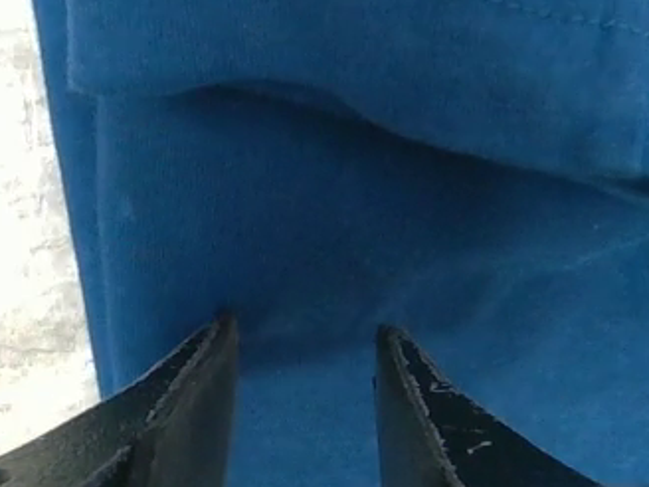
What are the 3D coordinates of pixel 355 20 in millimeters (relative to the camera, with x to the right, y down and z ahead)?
(4, -28, 99)

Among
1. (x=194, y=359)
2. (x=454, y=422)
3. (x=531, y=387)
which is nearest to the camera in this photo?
(x=454, y=422)

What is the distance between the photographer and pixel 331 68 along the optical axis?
4.05 inches

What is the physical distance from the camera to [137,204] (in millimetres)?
130

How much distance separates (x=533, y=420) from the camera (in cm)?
17.2

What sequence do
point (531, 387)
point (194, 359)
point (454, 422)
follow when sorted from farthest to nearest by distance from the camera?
point (531, 387) → point (194, 359) → point (454, 422)

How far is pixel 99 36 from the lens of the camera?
0.10 meters

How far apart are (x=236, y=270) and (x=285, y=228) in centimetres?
1.2

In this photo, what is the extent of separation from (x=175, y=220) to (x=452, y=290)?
2.17 inches

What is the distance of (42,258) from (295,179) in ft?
0.17

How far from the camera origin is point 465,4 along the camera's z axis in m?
0.10

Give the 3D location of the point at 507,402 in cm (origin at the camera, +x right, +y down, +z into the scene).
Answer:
(4.0, 3.5, 16.8)

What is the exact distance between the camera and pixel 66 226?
144 mm

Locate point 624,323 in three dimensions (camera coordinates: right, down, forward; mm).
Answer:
(64, 17, 164)

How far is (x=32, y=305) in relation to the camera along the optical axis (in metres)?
0.15

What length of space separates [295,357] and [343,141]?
0.149 feet

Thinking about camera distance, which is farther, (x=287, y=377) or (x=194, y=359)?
(x=287, y=377)

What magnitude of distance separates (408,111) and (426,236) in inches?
1.65

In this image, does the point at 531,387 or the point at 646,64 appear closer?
the point at 646,64

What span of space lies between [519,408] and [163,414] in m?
0.10

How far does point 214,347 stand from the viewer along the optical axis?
0.13 meters

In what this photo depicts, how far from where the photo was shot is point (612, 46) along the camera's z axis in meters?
0.10

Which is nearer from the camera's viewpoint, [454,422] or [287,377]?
[454,422]
